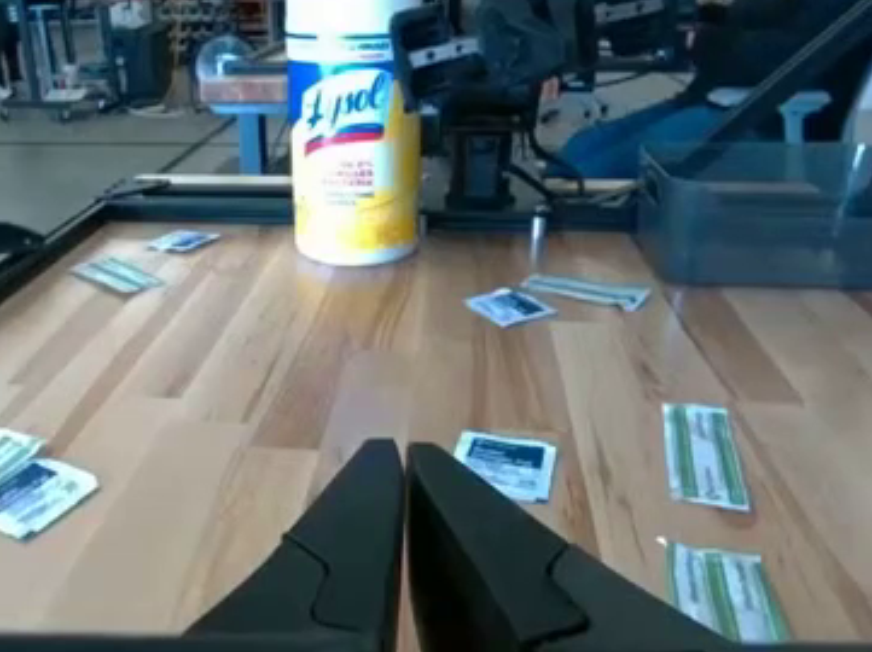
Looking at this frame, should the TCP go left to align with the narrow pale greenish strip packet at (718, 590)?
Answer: No
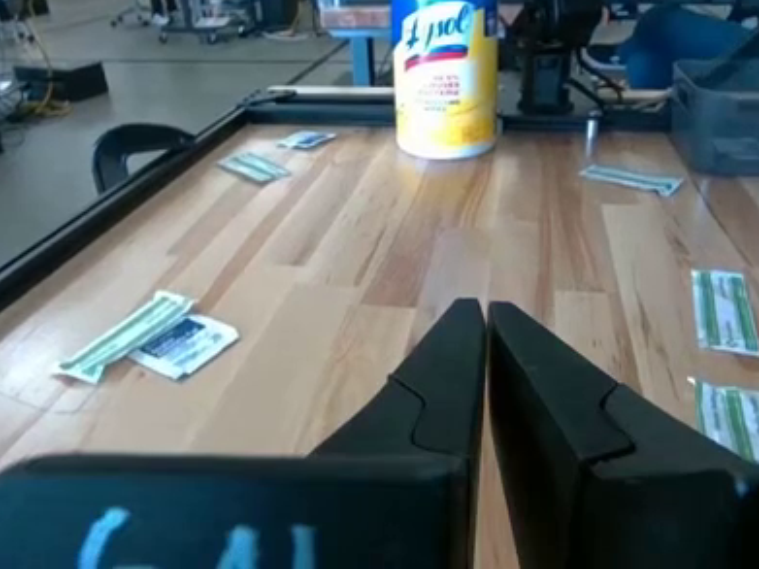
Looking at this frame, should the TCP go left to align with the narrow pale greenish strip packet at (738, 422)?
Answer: No
